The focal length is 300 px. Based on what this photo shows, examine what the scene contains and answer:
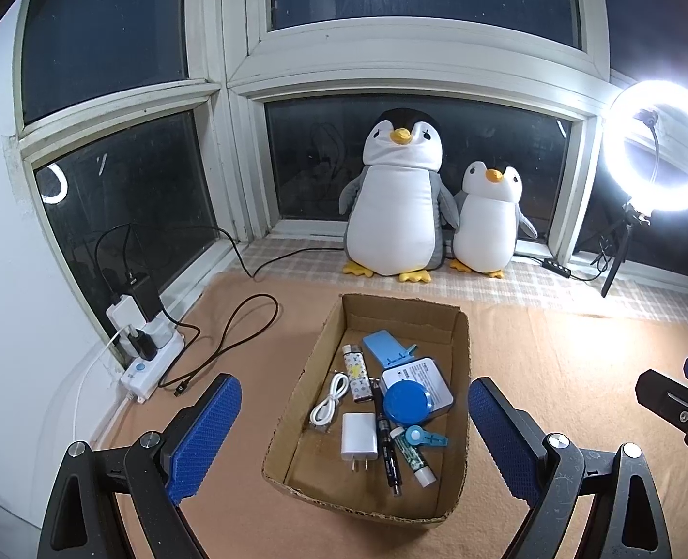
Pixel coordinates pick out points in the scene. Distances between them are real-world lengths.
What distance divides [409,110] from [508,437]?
50.5 centimetres

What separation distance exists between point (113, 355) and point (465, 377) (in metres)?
0.468

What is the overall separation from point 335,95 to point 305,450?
23.51 inches

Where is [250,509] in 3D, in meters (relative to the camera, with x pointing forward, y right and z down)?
(0.226, -0.099, 0.234)

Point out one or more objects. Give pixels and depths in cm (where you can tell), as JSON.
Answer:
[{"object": "shallow cardboard box", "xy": [300, 387], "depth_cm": 29.2}, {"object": "patterned lighter", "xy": [356, 372], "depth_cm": 34.9}, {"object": "power strip", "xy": [147, 366], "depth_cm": 35.0}, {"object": "small tube", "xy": [414, 460], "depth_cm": 24.6}, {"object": "white card box", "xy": [426, 378], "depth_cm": 31.6}, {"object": "coiled white cable", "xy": [329, 397]}]

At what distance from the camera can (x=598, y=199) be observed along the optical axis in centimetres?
44.7

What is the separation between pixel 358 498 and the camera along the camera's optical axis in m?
0.235

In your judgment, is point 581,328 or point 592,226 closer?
point 581,328

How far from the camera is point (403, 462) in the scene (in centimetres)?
26.2

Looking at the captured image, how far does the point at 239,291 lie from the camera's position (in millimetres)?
526

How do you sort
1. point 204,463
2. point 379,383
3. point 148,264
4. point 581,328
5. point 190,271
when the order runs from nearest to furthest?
point 204,463 < point 379,383 < point 581,328 < point 148,264 < point 190,271

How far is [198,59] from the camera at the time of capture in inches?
16.39

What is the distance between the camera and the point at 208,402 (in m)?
0.086

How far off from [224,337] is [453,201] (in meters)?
0.446

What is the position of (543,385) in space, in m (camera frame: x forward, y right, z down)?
(0.317, 0.269, 0.141)

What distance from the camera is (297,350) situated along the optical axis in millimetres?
408

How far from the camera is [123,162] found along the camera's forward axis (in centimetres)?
36.0

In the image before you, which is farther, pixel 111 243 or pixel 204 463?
pixel 111 243
